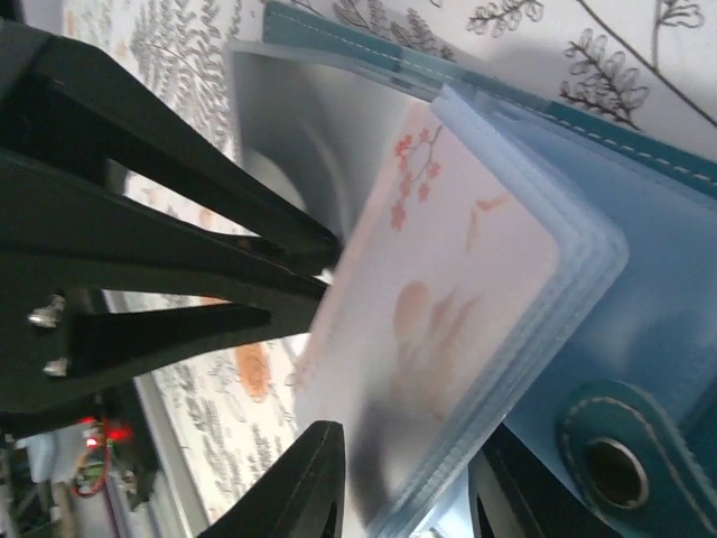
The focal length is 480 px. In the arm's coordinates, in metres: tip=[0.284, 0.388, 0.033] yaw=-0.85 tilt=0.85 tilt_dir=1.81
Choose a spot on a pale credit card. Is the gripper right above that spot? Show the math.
Pale credit card: at (453, 270)
Going straight down, the gripper lands at: (412, 444)
Gap right in the image ≈ 0.013 m
Gap up in the image ≈ 0.036 m
Image right, in the arm's axes = (cos(yaw), sin(yaw)) = (cos(-0.85), sin(-0.85)) = (0.660, -0.751)
Image up, in the arm's axes = (-sin(yaw), cos(yaw)) = (0.751, 0.660)
Move = gap right × image right + gap up × image up = 0.013 × (0.660, -0.751) + 0.036 × (0.751, 0.660) = (0.036, 0.014) m
Target = tip + move = (0.284, 0.388) + (0.036, 0.014) = (0.320, 0.402) m
Distance to move = √(0.036² + 0.014²) = 0.039 m
Lined up (within 0.02 m)? 0.039 ≥ 0.02, so no
